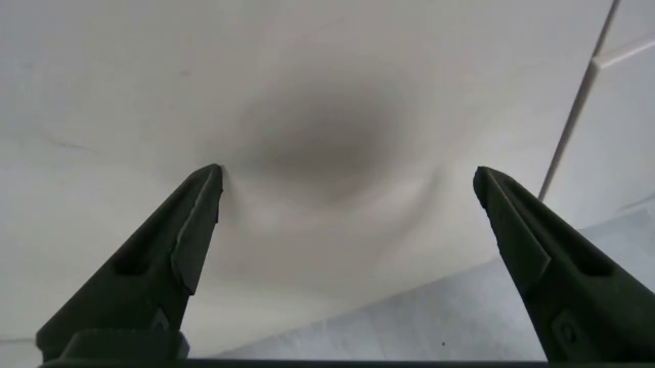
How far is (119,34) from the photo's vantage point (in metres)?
0.077

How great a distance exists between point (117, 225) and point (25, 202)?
3.3cm

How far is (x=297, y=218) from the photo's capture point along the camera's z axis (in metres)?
0.186

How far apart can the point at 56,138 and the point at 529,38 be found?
157mm

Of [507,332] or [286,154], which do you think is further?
[507,332]

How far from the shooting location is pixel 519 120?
16.5cm

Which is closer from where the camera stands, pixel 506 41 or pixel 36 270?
pixel 506 41

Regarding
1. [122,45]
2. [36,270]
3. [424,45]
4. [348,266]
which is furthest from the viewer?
[348,266]

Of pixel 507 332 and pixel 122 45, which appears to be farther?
pixel 507 332

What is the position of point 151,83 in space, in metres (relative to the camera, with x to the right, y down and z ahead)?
(-0.047, -0.027, 0.090)

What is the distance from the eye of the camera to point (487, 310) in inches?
22.62

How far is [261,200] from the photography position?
159mm

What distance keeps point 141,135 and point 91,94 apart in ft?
0.063

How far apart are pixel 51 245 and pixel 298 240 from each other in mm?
123

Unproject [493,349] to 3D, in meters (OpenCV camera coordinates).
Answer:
(0.282, 0.281, 0.553)

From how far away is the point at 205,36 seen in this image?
8.4 cm

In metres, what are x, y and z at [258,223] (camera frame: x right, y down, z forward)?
(-0.036, 0.022, 0.179)

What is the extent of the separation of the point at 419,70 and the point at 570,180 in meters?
0.230

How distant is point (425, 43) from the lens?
10.6cm

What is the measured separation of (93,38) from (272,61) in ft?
0.141

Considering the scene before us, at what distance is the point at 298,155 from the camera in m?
0.138

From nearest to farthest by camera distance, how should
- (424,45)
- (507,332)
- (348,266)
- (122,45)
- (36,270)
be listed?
1. (122,45)
2. (424,45)
3. (36,270)
4. (348,266)
5. (507,332)

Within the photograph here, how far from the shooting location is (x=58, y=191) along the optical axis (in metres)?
0.114
